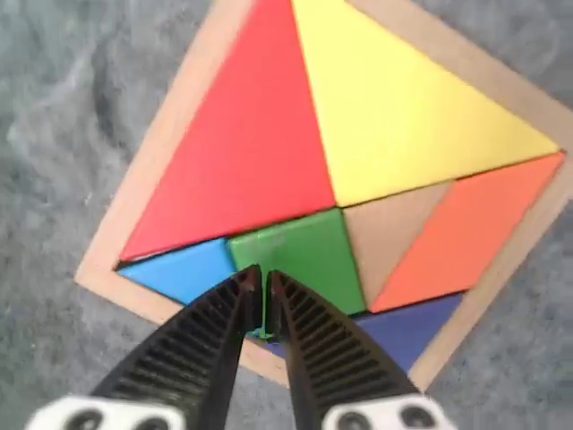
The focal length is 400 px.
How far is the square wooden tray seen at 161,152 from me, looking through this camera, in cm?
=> Approximately 11.9 centimeters.
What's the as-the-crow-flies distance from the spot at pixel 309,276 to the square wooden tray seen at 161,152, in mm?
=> About 58 millimeters apart.
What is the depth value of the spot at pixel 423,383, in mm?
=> Roughly 139 millimeters.
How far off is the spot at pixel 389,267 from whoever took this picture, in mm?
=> I'd say 127 millimeters.
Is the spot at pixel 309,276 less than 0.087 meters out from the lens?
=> Nope
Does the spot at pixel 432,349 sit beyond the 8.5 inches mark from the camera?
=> Nope
